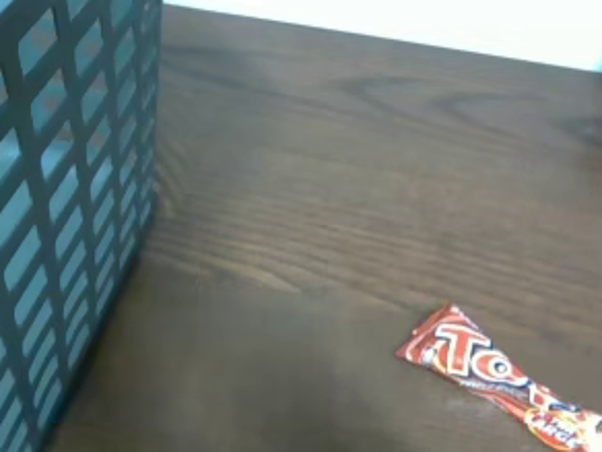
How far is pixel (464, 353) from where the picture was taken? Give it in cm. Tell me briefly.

Maybe 42.0 cm.

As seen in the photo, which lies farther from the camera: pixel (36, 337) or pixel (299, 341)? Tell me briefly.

Pixel (299, 341), it's more distant.

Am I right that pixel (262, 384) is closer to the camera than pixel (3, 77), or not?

no

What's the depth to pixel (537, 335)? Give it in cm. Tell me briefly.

Approximately 44.8 cm.

